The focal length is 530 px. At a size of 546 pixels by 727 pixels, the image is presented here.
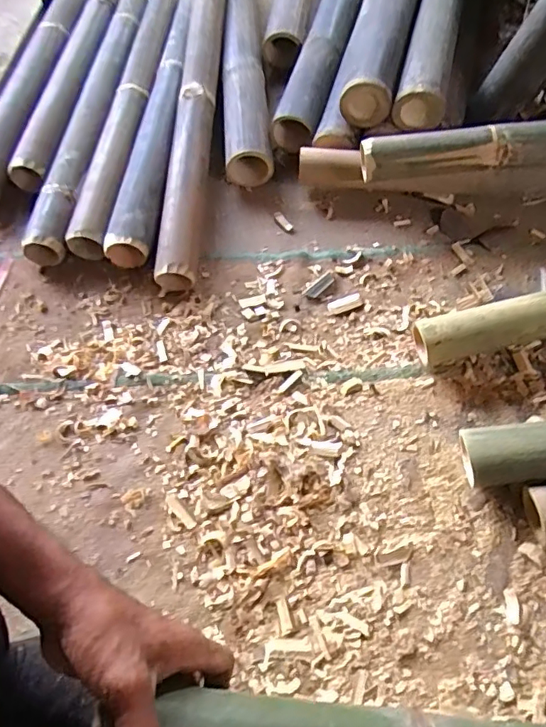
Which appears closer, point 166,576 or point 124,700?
point 124,700

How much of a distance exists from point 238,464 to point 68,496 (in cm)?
19.0

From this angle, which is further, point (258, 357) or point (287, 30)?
point (287, 30)

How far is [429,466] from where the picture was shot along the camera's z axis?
596mm

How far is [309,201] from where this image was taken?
796 millimetres

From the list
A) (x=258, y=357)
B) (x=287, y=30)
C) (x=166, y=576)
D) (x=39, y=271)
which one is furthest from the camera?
(x=287, y=30)

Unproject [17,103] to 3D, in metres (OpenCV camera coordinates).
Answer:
(-0.412, -0.422, 0.861)

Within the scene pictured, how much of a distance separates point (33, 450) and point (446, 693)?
506 millimetres

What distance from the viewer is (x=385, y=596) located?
0.539 m

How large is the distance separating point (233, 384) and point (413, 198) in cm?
39.4

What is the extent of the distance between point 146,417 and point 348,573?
289 mm

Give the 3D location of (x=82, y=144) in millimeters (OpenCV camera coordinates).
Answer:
(-282, -328, 791)

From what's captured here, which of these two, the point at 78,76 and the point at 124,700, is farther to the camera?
the point at 78,76

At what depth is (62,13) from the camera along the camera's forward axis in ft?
3.094

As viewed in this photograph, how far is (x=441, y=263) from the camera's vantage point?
71.9 cm

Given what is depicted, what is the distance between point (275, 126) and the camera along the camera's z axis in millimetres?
798

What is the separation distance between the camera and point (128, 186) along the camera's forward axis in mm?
745

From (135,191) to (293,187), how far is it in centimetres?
23.4

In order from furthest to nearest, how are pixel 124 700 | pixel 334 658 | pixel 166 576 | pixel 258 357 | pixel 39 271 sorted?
1. pixel 39 271
2. pixel 258 357
3. pixel 166 576
4. pixel 334 658
5. pixel 124 700

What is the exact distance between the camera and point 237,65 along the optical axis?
0.852 m

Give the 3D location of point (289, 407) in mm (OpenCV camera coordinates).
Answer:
(20, 51, 637)

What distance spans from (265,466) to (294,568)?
11.0cm

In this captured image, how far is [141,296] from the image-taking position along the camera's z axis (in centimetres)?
73.1
